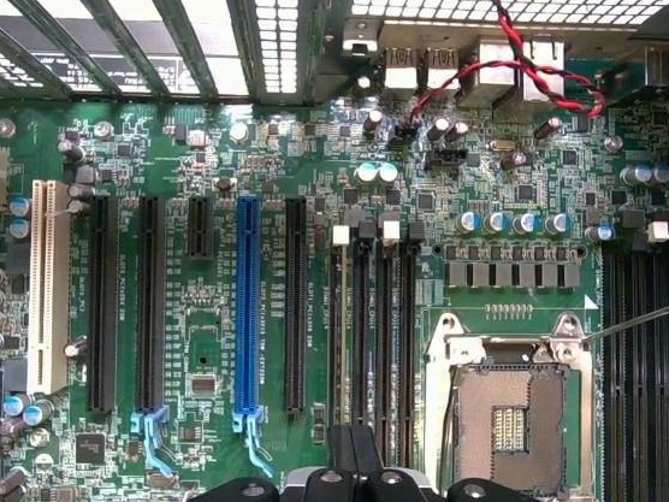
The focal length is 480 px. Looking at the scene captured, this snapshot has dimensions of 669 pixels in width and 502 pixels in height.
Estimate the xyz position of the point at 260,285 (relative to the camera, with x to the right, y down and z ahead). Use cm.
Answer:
(-3.3, 1.5, 20.8)

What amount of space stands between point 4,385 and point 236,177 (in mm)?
133

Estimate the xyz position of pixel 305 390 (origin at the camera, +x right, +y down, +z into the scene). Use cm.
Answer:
(-1.3, 6.1, 20.6)

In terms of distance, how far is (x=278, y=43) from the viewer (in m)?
0.16

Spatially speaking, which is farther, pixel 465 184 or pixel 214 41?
pixel 465 184

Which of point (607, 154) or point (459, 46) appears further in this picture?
point (607, 154)

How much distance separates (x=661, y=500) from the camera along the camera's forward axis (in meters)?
0.21

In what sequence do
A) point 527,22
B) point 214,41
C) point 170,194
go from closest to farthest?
point 214,41 < point 527,22 < point 170,194

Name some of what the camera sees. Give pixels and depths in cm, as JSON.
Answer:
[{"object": "open CPU socket", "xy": [509, 418], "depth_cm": 21.4}]

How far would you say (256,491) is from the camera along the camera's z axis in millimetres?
88

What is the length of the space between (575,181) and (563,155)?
0.51 inches

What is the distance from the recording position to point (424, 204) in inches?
8.51

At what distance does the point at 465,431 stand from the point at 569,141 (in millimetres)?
142

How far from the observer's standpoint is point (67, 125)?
0.667 feet

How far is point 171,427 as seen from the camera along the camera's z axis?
7.92 inches

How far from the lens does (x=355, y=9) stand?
17.5 centimetres

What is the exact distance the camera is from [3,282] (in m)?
0.20

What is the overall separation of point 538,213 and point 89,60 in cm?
19.8
